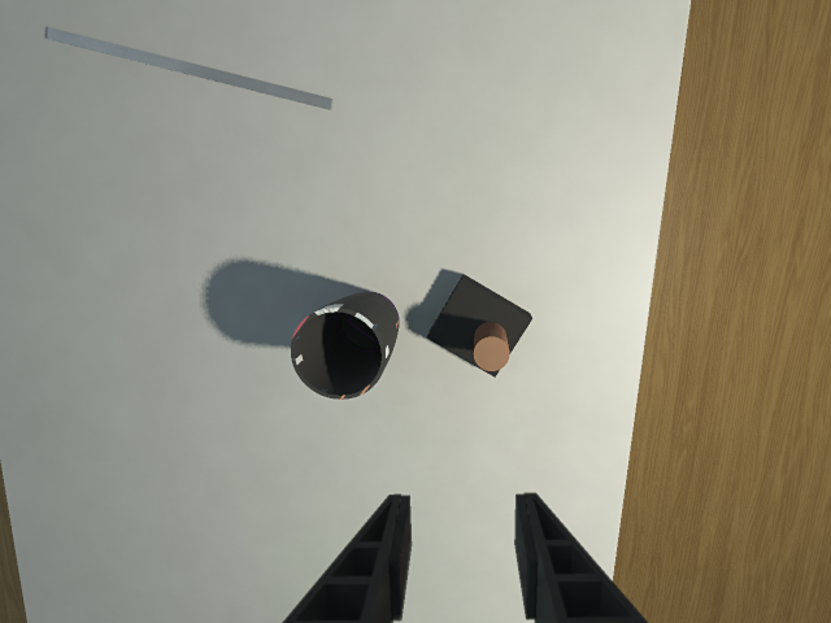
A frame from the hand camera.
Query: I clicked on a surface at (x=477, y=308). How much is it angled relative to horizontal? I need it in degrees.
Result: 0°.
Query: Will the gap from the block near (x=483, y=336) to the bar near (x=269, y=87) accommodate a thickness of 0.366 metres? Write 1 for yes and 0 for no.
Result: 0
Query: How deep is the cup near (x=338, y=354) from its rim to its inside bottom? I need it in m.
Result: 0.111 metres.
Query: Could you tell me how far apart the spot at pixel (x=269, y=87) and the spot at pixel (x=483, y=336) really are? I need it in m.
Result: 0.302 metres.
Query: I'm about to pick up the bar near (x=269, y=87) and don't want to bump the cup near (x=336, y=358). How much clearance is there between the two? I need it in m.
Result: 0.171 metres.
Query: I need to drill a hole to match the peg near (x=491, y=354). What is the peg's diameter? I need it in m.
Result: 0.031 metres.
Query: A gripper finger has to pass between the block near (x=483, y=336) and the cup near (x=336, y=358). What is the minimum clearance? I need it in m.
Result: 0.028 metres.
